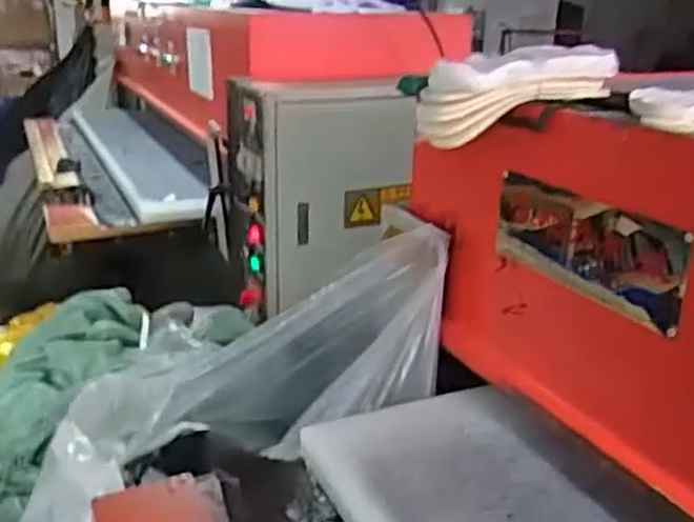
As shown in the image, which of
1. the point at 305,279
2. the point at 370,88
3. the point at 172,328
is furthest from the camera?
the point at 305,279

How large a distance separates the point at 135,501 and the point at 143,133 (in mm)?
2006

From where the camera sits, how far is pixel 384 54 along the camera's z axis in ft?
5.124

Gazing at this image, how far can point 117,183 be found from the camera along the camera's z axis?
1993 mm

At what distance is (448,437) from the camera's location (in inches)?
33.58

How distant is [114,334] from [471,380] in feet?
2.364

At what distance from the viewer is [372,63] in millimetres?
1581

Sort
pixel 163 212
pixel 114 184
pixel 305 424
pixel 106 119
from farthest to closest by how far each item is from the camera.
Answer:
1. pixel 106 119
2. pixel 114 184
3. pixel 163 212
4. pixel 305 424

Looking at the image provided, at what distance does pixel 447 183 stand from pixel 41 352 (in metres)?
0.841

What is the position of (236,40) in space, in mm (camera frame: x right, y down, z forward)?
(-255, -506, 1700)

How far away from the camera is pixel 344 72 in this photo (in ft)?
5.326

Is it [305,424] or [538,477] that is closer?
[538,477]

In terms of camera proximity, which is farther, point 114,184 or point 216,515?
point 114,184

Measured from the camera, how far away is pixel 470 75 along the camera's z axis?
0.755m

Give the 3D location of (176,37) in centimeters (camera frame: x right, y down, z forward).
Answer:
(-47.4, -62.0, 205.3)

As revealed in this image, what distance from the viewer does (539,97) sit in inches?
31.16

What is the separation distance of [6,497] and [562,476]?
0.950 meters

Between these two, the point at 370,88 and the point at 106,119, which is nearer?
the point at 370,88

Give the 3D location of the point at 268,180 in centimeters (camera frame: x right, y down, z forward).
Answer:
(-14.4, -14.8, 136.2)

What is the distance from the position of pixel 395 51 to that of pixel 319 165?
35.9 centimetres

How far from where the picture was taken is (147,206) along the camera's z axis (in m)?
1.770

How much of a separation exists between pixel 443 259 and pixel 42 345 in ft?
2.684

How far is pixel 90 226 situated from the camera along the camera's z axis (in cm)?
173.5
